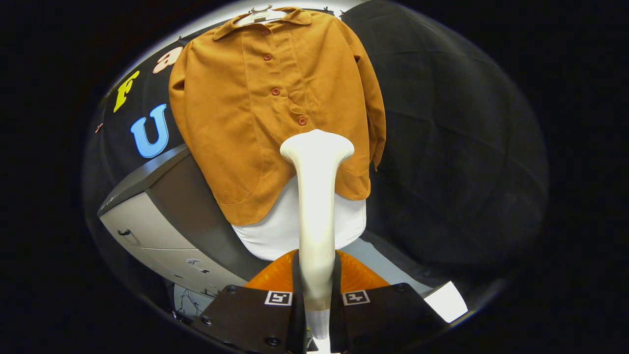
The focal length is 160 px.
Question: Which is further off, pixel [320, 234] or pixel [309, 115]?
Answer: I think pixel [309, 115].

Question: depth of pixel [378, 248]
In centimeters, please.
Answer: Looks like 88.6cm.

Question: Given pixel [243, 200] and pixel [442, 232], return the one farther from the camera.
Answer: Pixel [442, 232] is further away.

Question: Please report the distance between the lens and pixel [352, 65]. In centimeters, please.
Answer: That's 22.9cm.

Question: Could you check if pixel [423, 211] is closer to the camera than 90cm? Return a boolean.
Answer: true

